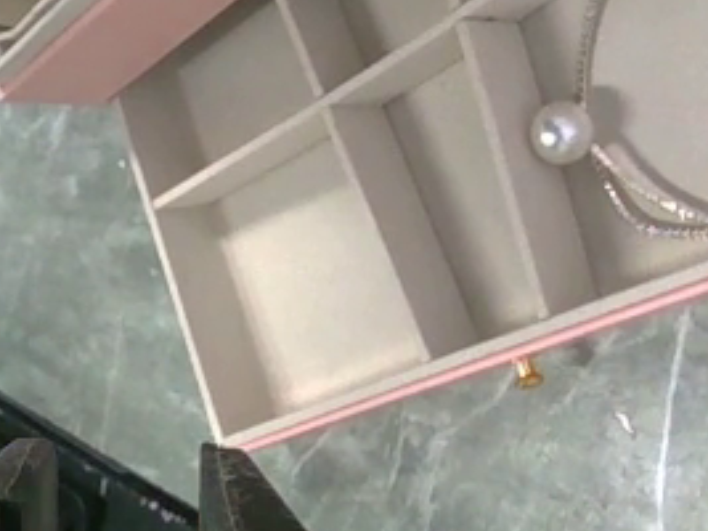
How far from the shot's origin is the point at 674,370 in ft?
0.981

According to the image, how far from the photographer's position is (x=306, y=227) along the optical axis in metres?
0.368

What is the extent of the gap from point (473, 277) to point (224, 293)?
9.5cm

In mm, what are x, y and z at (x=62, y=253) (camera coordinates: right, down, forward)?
(-122, -5, 469)

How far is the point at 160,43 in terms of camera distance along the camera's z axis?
1.150 ft

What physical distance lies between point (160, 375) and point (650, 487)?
197mm

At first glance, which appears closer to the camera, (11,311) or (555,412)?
(555,412)

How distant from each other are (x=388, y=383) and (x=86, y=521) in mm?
196

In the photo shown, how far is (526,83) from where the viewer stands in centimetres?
30.3

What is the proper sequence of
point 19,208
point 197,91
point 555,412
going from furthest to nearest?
1. point 19,208
2. point 197,91
3. point 555,412

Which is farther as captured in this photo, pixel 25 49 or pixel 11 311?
pixel 11 311

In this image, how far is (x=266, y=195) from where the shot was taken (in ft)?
1.242

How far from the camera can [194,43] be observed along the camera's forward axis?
39.0cm

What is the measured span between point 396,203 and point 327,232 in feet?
0.134

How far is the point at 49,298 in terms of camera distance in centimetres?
48.0

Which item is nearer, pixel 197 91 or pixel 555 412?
pixel 555 412

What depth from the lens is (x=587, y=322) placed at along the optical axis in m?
0.280

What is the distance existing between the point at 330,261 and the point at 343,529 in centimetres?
8.7

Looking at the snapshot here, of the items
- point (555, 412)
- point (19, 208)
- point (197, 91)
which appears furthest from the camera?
point (19, 208)

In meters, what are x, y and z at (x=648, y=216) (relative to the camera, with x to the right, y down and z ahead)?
(0.070, -0.011, 0.295)

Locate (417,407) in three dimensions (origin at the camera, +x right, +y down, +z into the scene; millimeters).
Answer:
(18, 43, 351)

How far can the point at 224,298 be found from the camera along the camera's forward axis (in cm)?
38.4

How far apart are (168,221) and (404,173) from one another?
89mm
